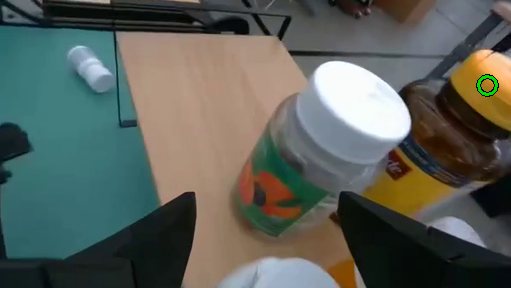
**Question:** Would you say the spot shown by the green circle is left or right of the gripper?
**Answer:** Right.

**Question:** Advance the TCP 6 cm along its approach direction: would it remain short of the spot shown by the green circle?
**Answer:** No.

